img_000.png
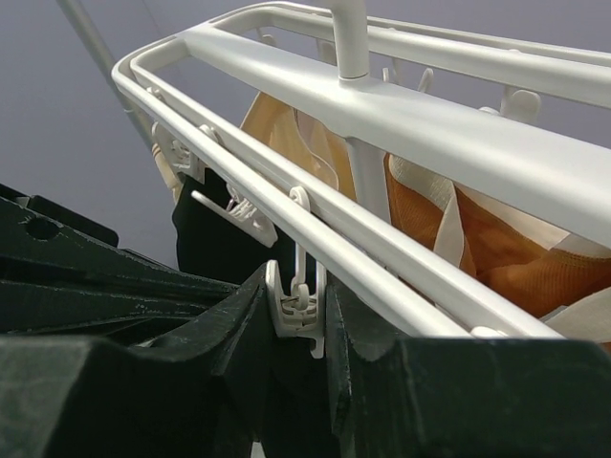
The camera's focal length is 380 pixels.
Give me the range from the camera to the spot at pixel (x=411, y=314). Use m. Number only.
0.09
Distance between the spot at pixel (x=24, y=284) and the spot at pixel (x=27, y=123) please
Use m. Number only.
0.59
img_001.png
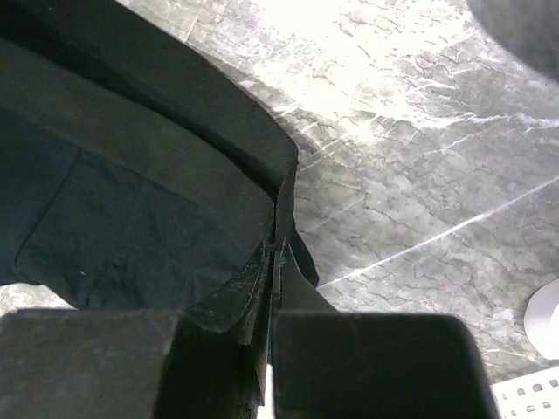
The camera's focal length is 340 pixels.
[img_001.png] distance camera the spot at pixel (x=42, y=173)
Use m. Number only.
0.22
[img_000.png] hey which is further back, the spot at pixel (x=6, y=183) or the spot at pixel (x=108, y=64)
spot at pixel (x=6, y=183)
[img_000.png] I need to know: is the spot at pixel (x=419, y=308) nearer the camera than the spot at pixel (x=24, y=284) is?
yep
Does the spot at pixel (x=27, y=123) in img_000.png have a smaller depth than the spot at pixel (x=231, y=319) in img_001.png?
nope
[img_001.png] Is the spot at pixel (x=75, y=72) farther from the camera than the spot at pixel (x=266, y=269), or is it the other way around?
spot at pixel (x=75, y=72)
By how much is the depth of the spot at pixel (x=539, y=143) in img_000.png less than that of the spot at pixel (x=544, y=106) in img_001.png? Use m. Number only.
0.06
